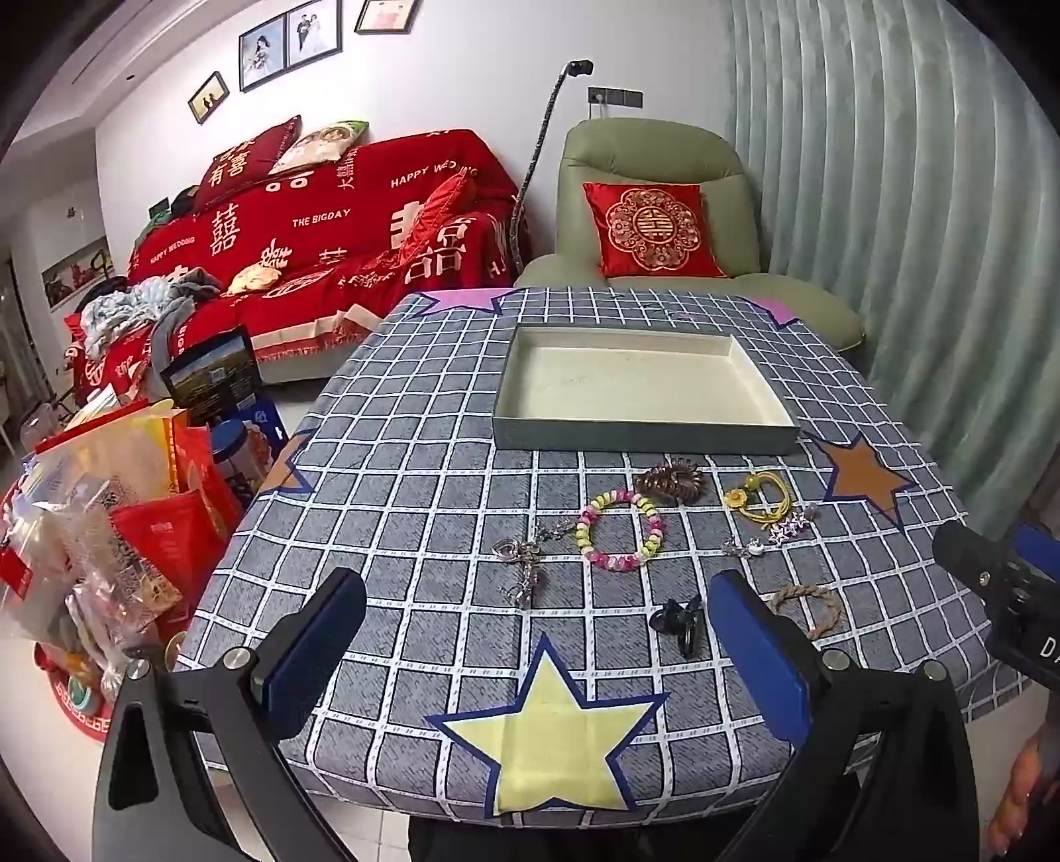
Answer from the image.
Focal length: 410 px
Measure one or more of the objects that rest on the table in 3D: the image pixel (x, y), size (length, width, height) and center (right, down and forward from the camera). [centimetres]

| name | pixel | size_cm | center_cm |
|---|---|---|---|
| black hair claw clip | [687, 622] | [3.8, 3.4, 1.6] | [9.7, 11.9, 21.5] |

